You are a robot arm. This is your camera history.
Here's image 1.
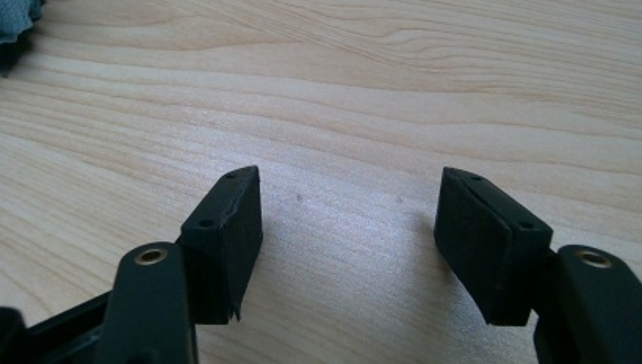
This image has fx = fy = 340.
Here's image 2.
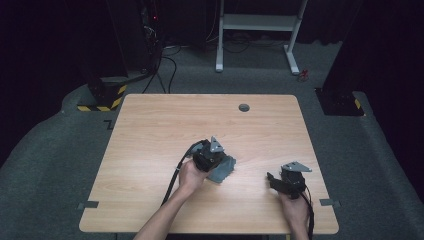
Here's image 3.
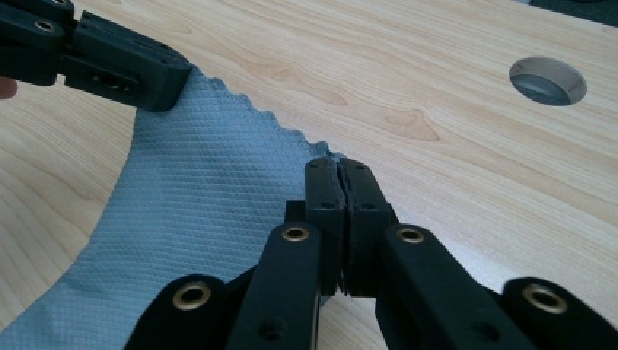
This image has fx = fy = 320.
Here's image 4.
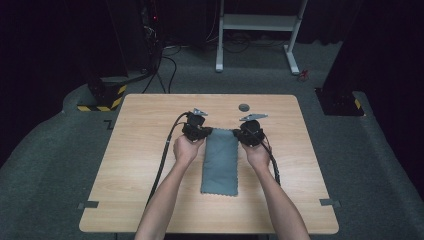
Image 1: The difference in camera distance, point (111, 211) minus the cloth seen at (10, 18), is -3 centimetres.
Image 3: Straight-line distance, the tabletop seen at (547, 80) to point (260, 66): 22 centimetres.
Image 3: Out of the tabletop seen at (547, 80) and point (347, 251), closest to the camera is point (347, 251).
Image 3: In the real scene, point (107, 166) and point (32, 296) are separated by 8 centimetres, point to point.
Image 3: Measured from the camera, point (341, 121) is 22 centimetres away.
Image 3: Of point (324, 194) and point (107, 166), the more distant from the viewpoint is point (107, 166).
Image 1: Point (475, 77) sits 14 centimetres from the camera.
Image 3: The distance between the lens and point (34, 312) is 15 centimetres.
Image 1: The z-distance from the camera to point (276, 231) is 11 centimetres.
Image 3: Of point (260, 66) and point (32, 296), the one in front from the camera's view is point (32, 296).
